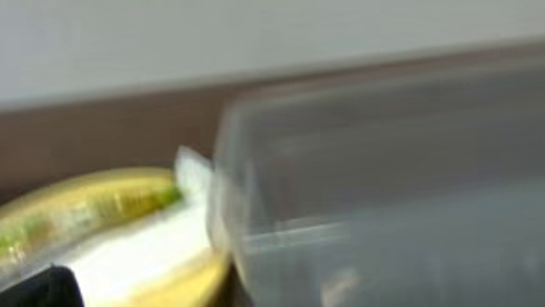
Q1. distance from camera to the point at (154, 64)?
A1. 25.1 in.

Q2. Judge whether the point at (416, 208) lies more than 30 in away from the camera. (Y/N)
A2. N.

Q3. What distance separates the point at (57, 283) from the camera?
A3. 3.9 in.

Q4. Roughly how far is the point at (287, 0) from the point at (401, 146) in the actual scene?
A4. 10.8 in.

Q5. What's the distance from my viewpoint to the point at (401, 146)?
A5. 14.7 in.

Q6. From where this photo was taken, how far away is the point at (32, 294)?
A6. 3.7 in.

